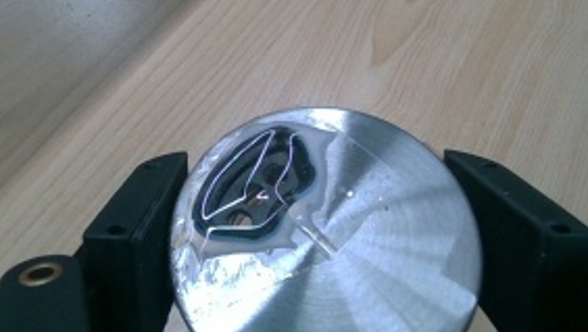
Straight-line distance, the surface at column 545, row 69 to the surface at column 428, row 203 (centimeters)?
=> 36.8 cm
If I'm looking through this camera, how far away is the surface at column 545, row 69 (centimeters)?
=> 39.2 cm
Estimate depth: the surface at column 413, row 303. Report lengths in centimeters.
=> 7.7 cm
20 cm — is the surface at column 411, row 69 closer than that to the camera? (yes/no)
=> no
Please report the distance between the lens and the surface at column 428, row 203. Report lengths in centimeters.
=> 8.6 cm
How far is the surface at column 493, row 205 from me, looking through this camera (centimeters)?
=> 8.9 cm
